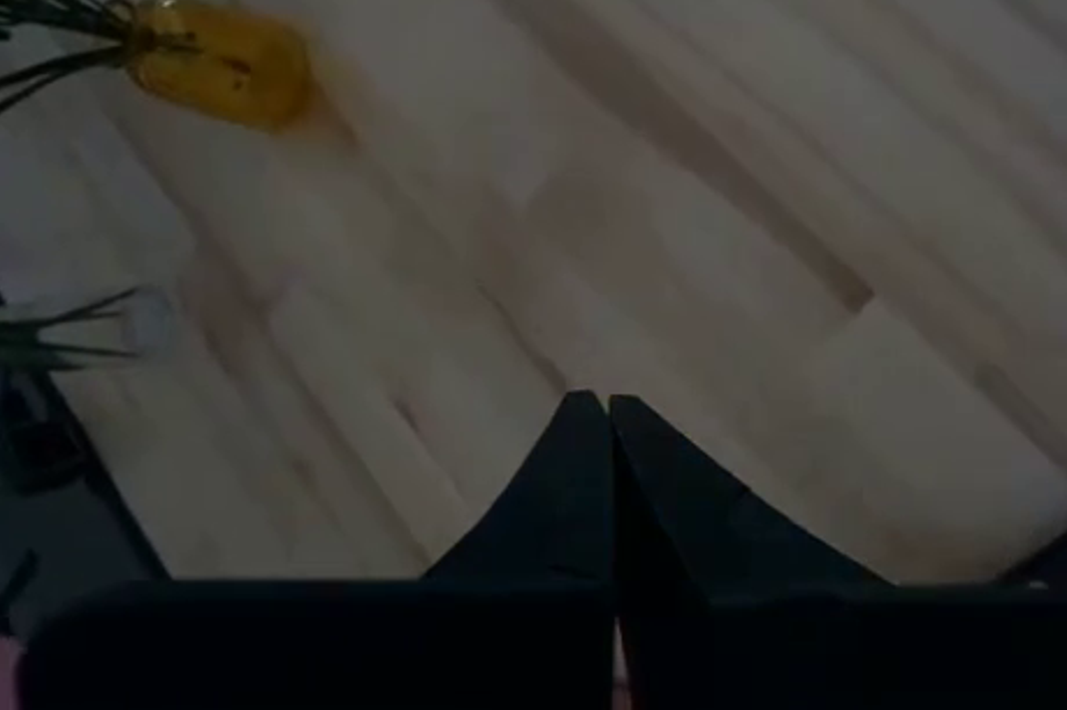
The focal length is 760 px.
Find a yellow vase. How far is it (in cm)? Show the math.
Position in the image: (221, 63)
Endpoints: (141, 41), (312, 86)
Size in pixels = sqrt((312 - 141)^2 + (86 - 41)^2) = 177 px
Physical size ≈ 9.6 cm
Distance = focal length * physical size / size in pixels = 760 * 9.6 / 177 = 41.2 cm
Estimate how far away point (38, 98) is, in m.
0.578
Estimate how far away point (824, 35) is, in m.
0.332
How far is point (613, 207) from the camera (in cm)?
37.8
